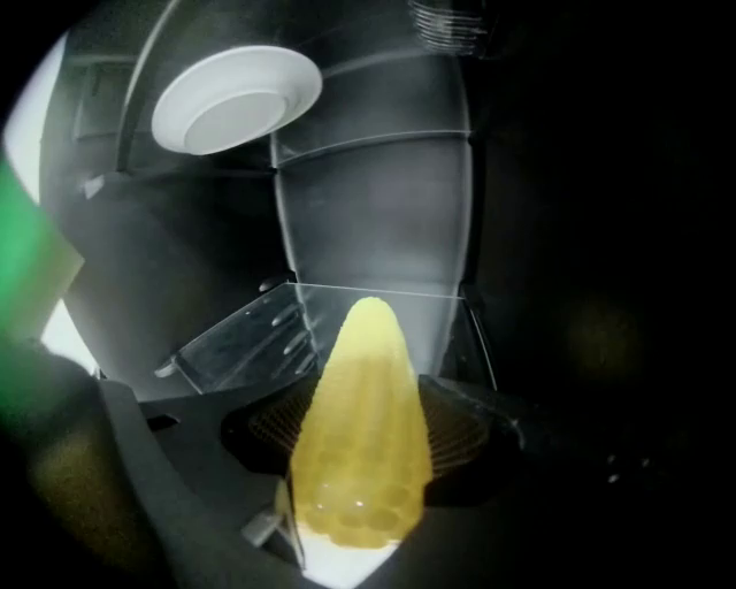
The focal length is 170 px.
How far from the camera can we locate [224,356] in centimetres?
19.4

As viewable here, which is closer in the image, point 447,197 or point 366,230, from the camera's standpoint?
point 447,197

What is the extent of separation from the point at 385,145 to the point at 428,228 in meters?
0.12

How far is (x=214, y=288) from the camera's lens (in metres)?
0.18

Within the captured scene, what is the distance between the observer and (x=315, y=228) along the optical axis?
0.26 metres

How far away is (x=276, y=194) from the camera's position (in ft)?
0.81

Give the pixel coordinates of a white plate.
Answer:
(237, 98)

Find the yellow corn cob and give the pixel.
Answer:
(359,460)

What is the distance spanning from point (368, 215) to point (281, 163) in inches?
6.88

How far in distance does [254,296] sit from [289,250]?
10.0 cm

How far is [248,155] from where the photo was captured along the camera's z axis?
0.18 meters

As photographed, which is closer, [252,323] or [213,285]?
[213,285]

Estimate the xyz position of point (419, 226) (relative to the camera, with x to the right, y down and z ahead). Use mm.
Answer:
(64, -85, 211)

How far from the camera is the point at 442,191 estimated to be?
0.602 feet

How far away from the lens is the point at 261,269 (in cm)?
25.2

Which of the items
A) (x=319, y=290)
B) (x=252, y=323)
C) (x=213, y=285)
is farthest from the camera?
(x=319, y=290)

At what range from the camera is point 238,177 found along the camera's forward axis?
0.18 meters

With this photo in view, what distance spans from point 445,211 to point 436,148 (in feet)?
0.25

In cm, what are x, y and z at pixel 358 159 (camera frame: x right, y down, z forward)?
(-1.4, -17.4, 19.5)

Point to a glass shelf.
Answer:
[288,328]
